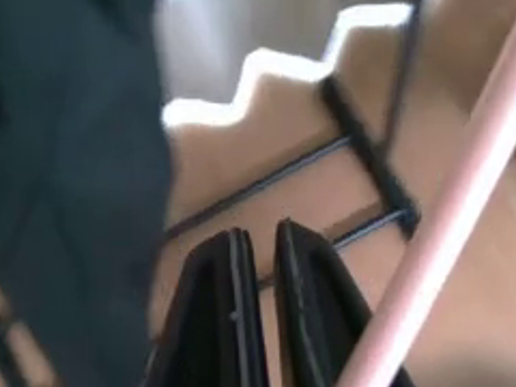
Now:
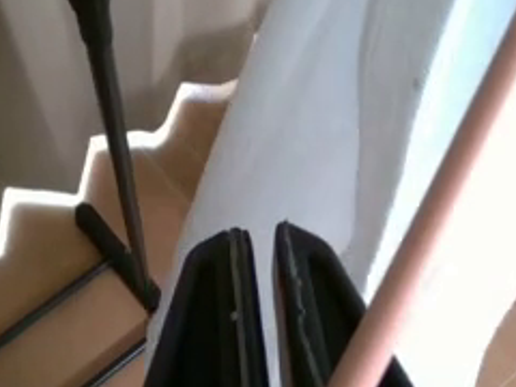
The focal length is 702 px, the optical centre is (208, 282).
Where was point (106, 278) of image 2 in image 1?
[341, 155]
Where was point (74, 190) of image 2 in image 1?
[322, 60]
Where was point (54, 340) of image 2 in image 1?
[280, 209]
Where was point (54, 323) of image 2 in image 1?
[282, 193]
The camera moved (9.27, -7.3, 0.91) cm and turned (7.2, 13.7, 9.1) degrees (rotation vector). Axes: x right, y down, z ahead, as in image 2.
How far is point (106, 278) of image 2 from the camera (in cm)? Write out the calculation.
In image 1: (341, 155)
Lens distortion: small
Without the rotation = (341, 155) rotated by (-7.2, -13.7, -9.1) degrees = (157, 240)
Disparity in x = 157 - 106 = 51 px
Pixels from centre = 157 - 208 = -51 px
Depth = (focal length · move right - pixels from centre · move ahead) / disparity = (702 · 9.27 - (-51) · 0.91) / 51 = (6507.54 - (-46.41)) / 51 = 6553.95 / 51 = 128.5 cm
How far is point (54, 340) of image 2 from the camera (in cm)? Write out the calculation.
In image 1: (280, 209)
Lens distortion: small
Without the rotation = (280, 209) rotated by (-7.2, -13.7, -9.1) degrees = (106, 300)
Disparity in x = 106 - 54 = 52 px
Pixels from centre = 106 - 208 = -102 px
Depth = (focal length · move right - pixels from centre · move ahead) / disparity = (702 · 9.27 - (-102) · 0.91) / 52 = (6507.54 - (-92.82)) / 52 = 6600.36 / 52 = 126.9 cm
